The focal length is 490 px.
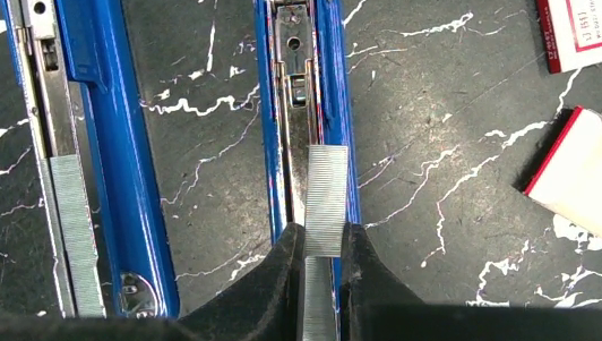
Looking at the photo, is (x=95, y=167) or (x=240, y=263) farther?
(x=240, y=263)

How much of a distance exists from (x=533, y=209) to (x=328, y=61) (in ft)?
0.33

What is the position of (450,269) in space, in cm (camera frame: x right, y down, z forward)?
(6.1, 4.0, 19.2)

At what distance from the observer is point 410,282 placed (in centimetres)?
19.5

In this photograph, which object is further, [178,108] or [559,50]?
[178,108]

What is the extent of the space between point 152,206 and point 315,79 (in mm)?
84

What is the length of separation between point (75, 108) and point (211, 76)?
49mm

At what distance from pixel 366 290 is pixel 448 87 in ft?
0.39

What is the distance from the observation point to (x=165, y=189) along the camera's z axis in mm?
203

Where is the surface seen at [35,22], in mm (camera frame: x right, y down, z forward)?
(-88, -50, 174)

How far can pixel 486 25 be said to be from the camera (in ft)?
0.59

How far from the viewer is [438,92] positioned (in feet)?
0.61

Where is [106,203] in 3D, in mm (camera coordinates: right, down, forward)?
(-70, 12, 186)

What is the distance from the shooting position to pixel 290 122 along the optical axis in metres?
0.17

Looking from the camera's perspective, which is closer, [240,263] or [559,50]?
[559,50]

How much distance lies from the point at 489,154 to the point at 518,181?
0.02m

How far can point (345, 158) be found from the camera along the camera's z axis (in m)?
0.15

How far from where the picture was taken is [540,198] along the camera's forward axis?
176mm

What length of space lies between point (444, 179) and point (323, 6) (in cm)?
8.0

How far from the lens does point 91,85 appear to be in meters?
0.18

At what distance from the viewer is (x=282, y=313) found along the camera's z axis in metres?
0.09
